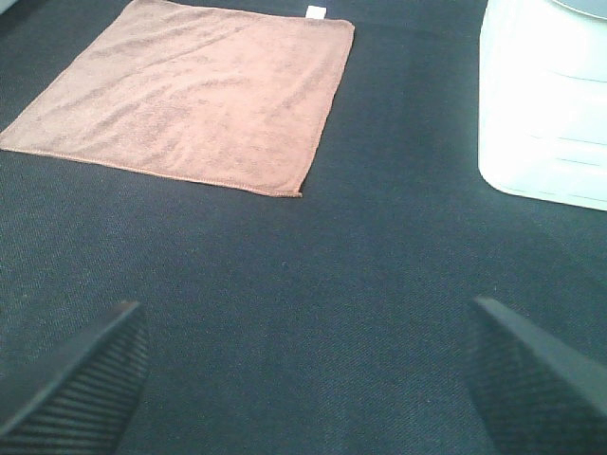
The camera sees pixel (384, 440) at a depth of 0.319 m.
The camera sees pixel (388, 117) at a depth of 0.519 m.
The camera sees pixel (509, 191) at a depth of 0.451 m.
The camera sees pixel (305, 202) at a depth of 0.445 m.
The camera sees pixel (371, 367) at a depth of 0.349 m.
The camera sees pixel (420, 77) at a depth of 0.563 m.
